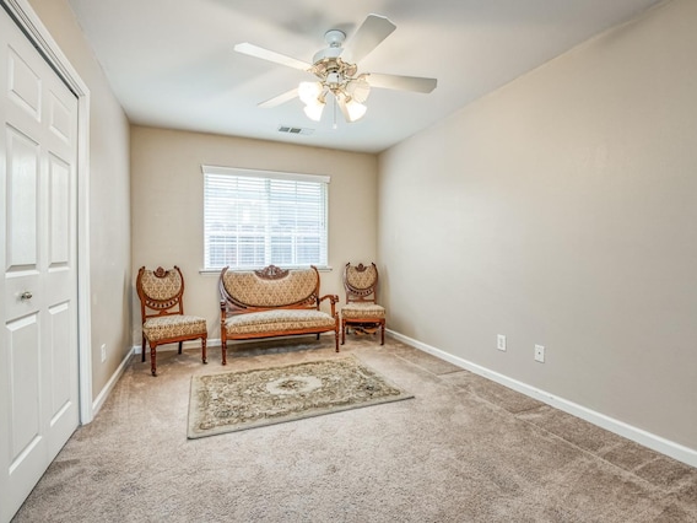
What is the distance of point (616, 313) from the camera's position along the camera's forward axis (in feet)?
7.64

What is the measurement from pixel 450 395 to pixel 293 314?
1862 millimetres

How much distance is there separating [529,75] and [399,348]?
2947 millimetres

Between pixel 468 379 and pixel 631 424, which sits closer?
pixel 631 424

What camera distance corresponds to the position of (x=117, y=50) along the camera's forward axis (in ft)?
8.11

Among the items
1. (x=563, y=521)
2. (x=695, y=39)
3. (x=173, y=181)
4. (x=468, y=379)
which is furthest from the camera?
(x=173, y=181)

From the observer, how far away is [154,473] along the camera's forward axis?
5.85 ft

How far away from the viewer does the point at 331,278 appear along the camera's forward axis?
4.93m

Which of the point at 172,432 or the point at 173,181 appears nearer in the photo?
the point at 172,432

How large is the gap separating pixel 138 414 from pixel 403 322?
9.96ft

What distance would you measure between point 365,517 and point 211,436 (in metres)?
1.11

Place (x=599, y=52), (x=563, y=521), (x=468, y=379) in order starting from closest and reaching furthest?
(x=563, y=521) < (x=599, y=52) < (x=468, y=379)

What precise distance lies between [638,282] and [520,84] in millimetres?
1747

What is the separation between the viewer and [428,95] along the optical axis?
3233 millimetres

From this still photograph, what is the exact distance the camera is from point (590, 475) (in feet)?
6.06

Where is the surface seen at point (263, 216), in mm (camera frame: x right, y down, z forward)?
(-1102, -575, 4569)

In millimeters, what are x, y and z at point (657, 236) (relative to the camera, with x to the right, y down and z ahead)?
(1774, -145, 2131)

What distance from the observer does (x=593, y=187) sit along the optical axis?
8.04 ft

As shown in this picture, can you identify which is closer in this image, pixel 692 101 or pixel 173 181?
pixel 692 101

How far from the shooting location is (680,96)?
203cm

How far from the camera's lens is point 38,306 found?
5.55ft

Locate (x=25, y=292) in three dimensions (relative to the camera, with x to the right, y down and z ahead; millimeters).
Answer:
(-1445, 140, 1550)

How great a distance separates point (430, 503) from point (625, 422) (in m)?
1.50
